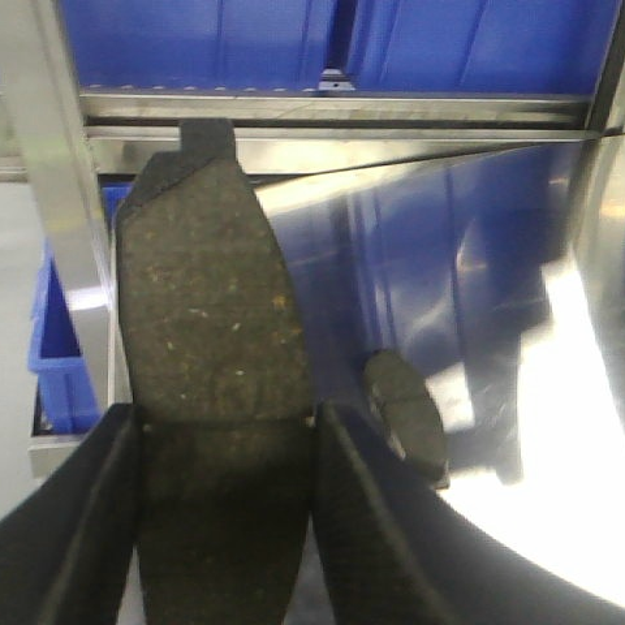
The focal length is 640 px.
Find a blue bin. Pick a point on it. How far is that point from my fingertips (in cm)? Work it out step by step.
Where the fingertips would meet: pixel (231, 448), depth ≈ 12.0 cm
Blue bin: pixel (421, 46), depth ≈ 72.9 cm
Ahead = object depth - fingertip depth = 72.9 - 12.0 = 60.9 cm
Right of the fingertips ≈ 21.5 cm
Down from the fingertips ≈ -30.3 cm
Straight-line distance = √(ahead² + right² + down²) = √(60.9² + 21.5² + (-30.3)²) = 71.3 cm
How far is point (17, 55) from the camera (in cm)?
57.4
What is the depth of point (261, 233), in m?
0.117
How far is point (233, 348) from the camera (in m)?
0.111
